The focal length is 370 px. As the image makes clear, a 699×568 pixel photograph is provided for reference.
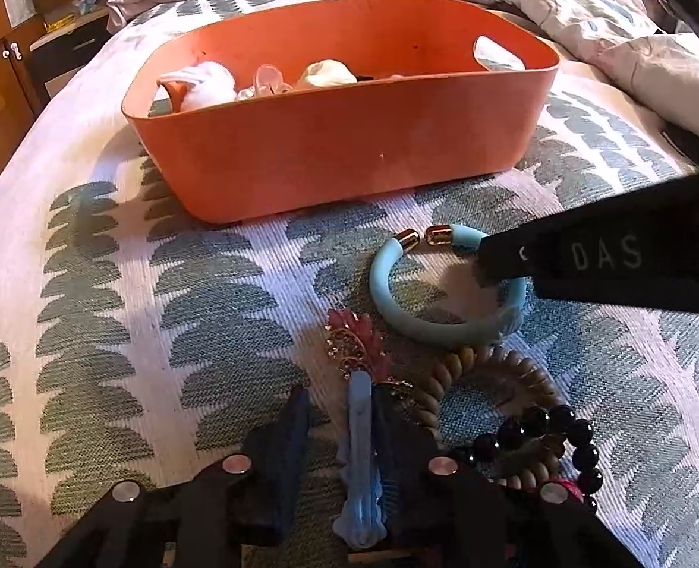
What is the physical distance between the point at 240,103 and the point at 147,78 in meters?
0.095

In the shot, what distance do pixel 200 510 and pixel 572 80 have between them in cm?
41.5

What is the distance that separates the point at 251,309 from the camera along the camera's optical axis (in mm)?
136

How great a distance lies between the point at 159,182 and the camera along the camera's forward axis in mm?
178

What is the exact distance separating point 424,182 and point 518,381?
0.321 ft

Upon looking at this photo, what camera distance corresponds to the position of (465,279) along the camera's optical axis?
14.8cm

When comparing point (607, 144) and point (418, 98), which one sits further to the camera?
point (607, 144)

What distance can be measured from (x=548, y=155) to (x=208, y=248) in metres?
0.185

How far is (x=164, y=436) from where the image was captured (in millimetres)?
103

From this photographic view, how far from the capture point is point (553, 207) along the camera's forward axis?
156mm

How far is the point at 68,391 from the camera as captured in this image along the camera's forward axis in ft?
0.344

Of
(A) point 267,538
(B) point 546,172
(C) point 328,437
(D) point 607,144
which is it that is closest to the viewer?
(A) point 267,538

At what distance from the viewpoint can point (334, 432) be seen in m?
0.111

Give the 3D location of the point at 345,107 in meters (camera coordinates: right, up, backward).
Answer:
(-0.001, 0.060, -0.115)

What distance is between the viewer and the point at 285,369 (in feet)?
0.404

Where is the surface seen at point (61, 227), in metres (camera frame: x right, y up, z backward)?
(-0.157, 0.034, -0.154)

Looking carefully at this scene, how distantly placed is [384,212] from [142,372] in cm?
12.4

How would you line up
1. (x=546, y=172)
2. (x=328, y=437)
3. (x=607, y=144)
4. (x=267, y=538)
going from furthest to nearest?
1. (x=607, y=144)
2. (x=546, y=172)
3. (x=328, y=437)
4. (x=267, y=538)

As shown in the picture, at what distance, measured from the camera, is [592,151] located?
0.182 m

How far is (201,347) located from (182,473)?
4.6 cm

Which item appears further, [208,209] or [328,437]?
[208,209]

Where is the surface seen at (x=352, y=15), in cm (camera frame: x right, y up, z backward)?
(0.4, 18.3, -20.2)
